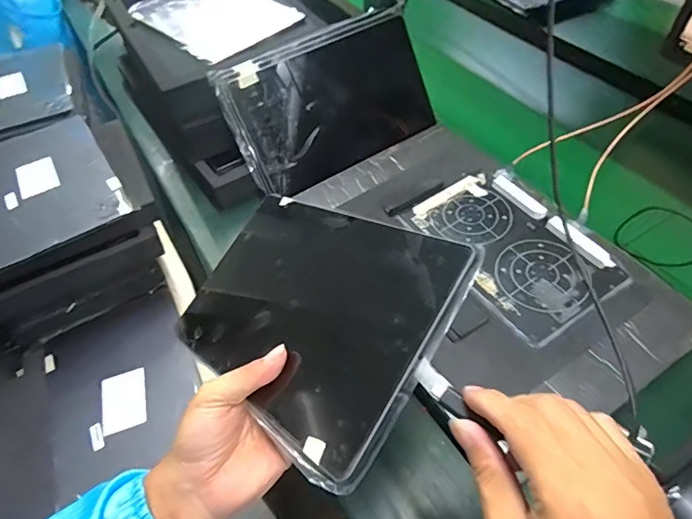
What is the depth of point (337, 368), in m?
0.369
